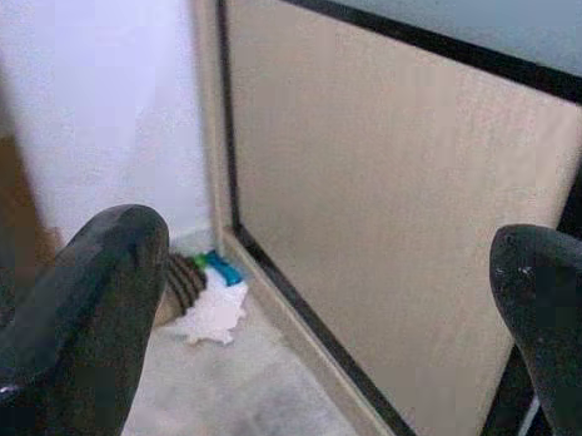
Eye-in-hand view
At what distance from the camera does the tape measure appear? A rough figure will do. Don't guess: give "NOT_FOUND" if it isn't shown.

NOT_FOUND

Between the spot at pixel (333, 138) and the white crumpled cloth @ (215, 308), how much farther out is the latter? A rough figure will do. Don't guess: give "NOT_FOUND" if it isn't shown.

About 40 cm

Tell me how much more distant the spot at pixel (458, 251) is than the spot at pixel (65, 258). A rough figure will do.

About 55 cm

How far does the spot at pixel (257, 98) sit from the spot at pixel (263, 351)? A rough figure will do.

About 53 cm

